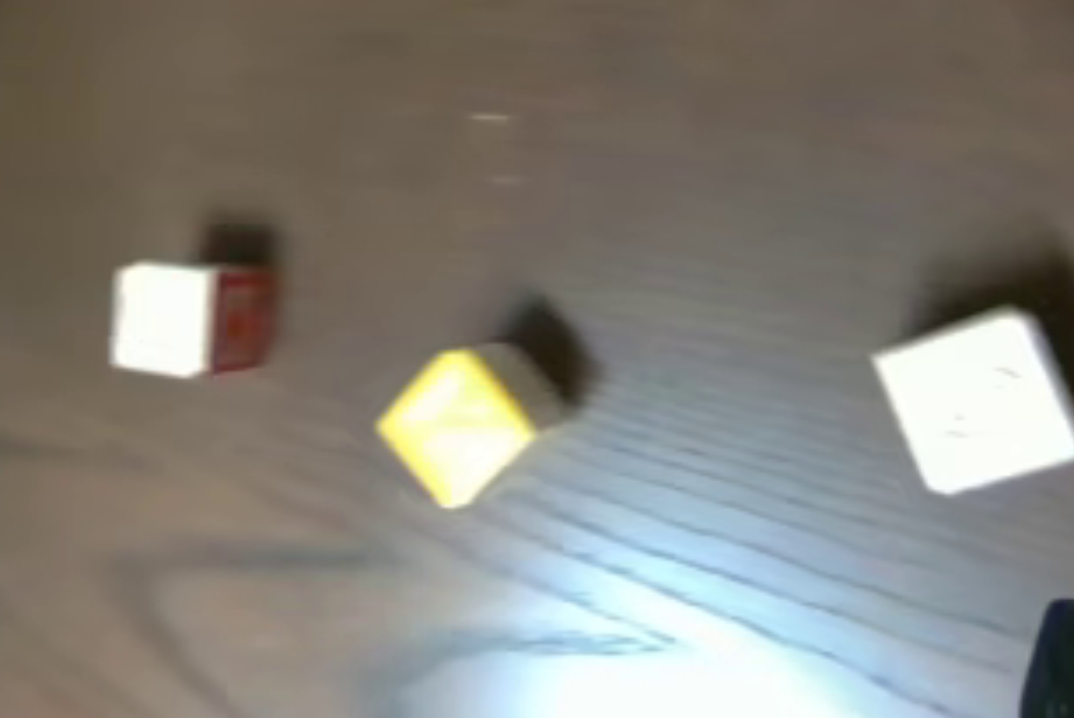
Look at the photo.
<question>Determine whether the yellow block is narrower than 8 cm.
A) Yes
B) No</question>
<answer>A</answer>
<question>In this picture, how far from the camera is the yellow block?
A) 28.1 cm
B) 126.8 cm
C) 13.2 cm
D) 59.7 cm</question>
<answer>A</answer>
